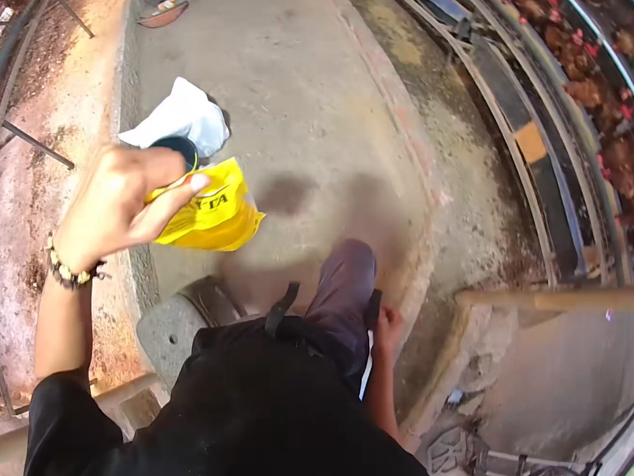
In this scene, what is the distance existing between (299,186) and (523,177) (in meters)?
1.180

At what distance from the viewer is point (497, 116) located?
1231 millimetres

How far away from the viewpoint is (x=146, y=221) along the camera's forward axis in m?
0.186

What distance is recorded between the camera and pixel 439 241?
4.274ft

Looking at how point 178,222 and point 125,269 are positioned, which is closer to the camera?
point 178,222

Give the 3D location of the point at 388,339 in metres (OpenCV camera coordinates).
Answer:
(0.150, 0.205, 0.561)

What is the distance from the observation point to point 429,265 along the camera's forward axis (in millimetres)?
1282

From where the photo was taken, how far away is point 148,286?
1.241 metres

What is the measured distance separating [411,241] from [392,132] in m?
0.598

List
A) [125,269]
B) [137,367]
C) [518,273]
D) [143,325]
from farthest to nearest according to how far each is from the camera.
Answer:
[518,273]
[137,367]
[125,269]
[143,325]

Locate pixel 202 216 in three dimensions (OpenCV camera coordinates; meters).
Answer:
(-0.105, -0.020, 0.255)

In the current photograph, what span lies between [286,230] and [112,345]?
117.9cm

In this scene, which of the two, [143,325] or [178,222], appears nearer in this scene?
[178,222]

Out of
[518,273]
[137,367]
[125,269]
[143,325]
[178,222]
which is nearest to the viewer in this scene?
[178,222]

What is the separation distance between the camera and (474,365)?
50.66 inches

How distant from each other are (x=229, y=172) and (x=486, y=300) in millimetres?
1569

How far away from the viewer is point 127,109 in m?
1.338

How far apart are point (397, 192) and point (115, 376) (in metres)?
1.851

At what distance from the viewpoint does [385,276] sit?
1.412 metres

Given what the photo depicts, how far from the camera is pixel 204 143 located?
128.3 cm

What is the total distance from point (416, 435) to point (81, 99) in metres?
2.969

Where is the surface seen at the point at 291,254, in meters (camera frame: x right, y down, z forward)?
(-0.123, 0.078, 1.395)

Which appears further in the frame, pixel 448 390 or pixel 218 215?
pixel 448 390
